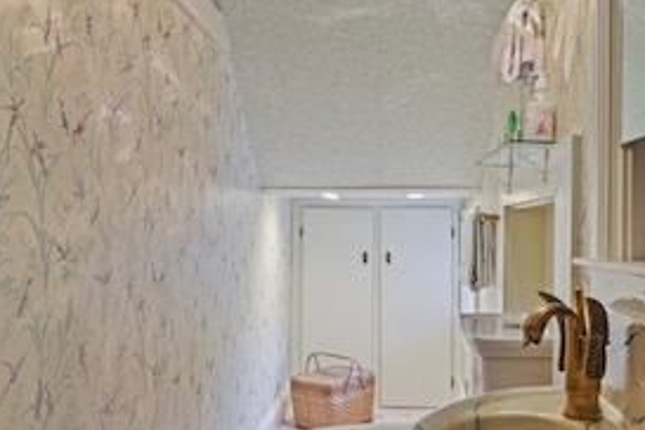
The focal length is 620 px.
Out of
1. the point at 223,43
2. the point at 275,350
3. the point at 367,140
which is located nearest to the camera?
the point at 223,43

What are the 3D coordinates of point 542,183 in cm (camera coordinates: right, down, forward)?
(62, -9, 168)

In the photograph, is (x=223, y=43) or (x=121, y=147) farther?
(x=223, y=43)

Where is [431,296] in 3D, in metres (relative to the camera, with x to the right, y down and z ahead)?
(0.70, 0.52, 3.87)

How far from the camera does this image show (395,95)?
2586 millimetres

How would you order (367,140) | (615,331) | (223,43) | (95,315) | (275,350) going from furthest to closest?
1. (275,350)
2. (367,140)
3. (223,43)
4. (95,315)
5. (615,331)

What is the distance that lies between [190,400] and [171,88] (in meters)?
0.96

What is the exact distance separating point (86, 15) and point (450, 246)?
2940 millimetres

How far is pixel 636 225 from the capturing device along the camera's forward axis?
106 centimetres

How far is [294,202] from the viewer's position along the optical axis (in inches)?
158

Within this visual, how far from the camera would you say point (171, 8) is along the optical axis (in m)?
1.80

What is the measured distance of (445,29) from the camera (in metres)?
2.30

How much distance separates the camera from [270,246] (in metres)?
3.42

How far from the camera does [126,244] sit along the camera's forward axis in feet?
4.91

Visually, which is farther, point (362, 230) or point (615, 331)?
point (362, 230)

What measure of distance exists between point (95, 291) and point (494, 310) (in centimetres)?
165

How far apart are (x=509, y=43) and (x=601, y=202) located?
2.39 ft

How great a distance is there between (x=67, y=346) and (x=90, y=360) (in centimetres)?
11

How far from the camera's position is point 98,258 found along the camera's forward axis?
4.43 feet

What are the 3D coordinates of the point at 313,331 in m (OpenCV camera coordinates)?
(-0.04, 0.75, 4.00)

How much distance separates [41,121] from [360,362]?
9.99ft

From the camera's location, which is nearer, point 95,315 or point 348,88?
point 95,315

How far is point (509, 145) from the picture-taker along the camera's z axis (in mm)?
1756
